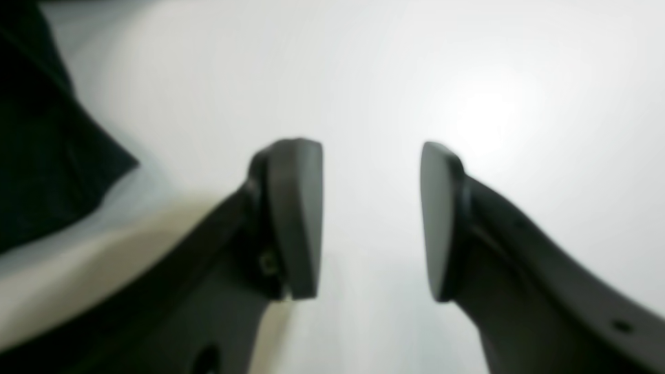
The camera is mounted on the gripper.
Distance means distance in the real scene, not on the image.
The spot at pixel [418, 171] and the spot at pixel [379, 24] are 7cm apart.
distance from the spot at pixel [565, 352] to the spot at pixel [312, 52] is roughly 15cm
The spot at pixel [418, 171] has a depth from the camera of 17cm.
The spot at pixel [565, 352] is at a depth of 5cm.
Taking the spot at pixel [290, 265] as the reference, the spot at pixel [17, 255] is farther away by 6cm.
